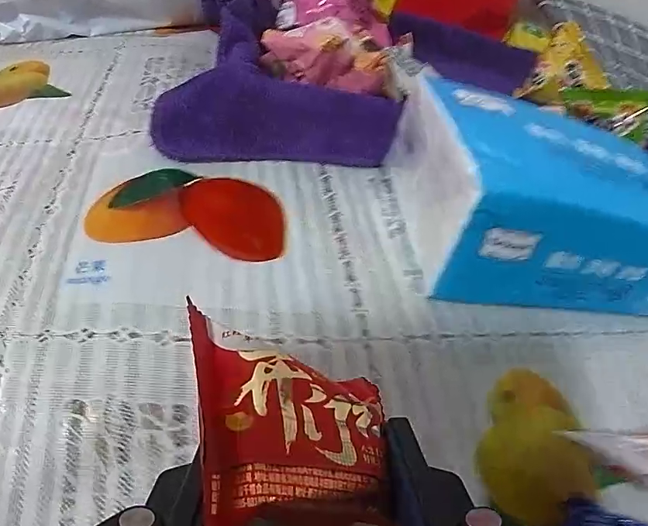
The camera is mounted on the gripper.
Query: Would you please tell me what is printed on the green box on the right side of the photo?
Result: The box is actually blue, with white printing.
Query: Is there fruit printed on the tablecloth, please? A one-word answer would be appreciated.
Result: Yes
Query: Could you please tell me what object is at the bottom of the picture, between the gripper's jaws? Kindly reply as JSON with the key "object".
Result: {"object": "red snack packet"}
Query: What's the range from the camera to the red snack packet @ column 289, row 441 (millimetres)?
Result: It's roughly 88 millimetres from the lens.
